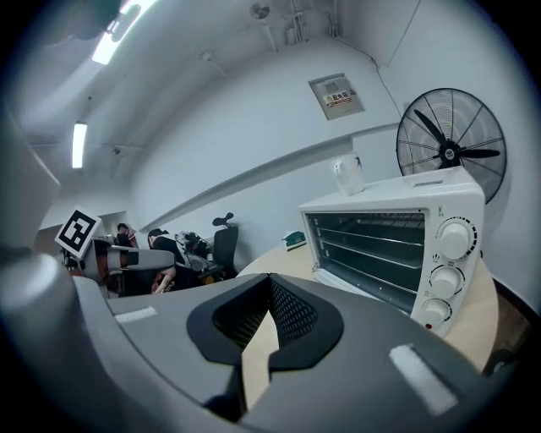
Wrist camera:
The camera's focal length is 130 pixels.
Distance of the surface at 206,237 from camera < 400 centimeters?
Yes
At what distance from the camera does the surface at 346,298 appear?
6.2 centimeters
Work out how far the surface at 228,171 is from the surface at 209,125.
72.5 centimeters
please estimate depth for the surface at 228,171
142.5 centimeters
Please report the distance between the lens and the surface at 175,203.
181.6 centimeters
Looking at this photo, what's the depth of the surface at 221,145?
139.1 centimeters
